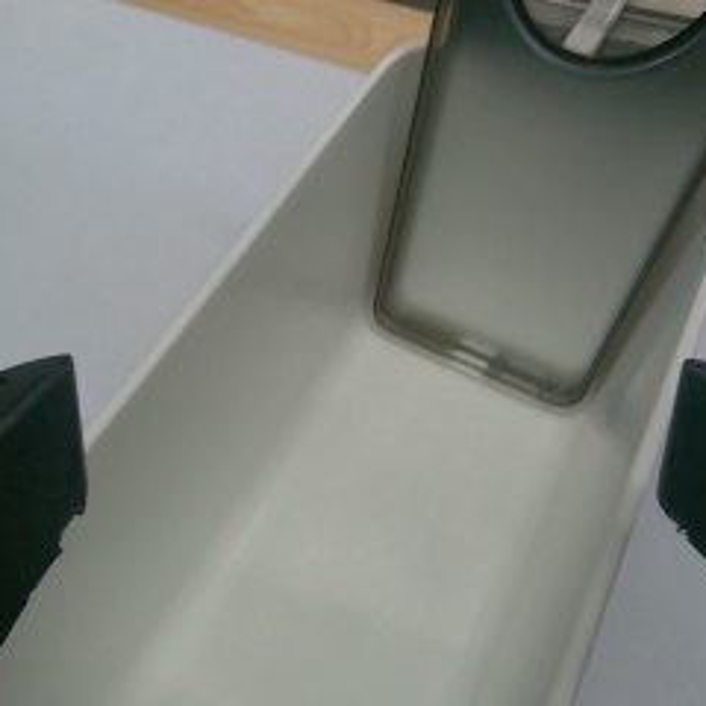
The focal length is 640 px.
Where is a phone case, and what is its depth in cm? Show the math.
Location: (557, 222)
Endpoints: (421, 77), (684, 209)
Apparent size = sqrt((684 - 421)^2 + (209 - 77)^2) = 294 px
True size: about 8.0 cm
Depth = focal length * true size / apparent size = 640 * 8.0 / 294 = 17.4 cm
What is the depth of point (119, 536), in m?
0.16
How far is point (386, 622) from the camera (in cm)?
19.1
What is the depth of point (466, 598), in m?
0.19
